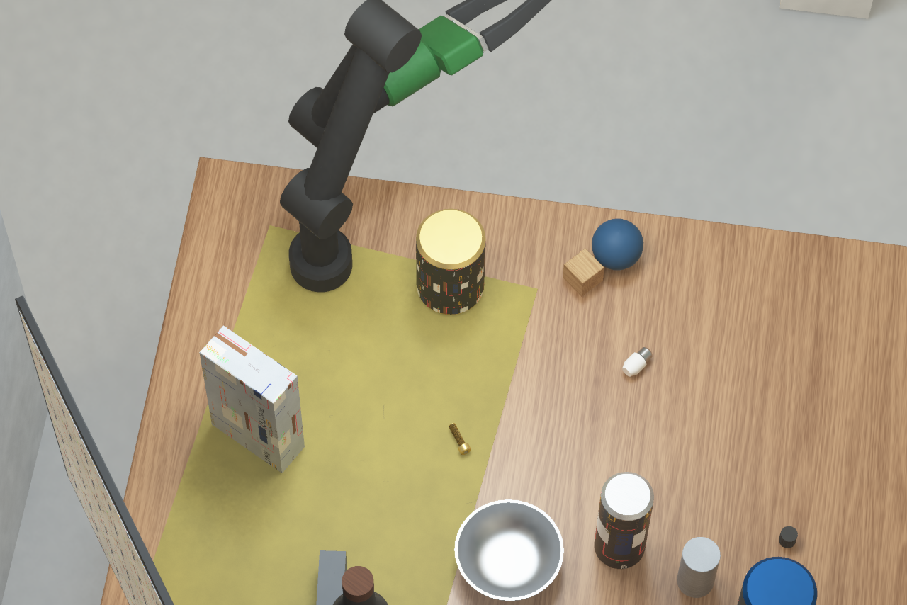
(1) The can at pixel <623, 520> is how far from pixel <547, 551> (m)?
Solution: 0.14 m
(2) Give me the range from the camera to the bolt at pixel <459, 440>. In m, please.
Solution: 2.77 m
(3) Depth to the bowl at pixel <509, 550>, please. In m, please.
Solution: 2.71 m
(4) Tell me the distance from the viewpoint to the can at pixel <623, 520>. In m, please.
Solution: 2.60 m
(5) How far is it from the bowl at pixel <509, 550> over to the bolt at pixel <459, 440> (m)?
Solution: 0.13 m
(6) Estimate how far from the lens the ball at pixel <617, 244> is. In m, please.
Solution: 2.83 m
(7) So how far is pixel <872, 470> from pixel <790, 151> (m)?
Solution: 1.08 m
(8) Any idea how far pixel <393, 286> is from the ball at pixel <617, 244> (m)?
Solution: 0.25 m
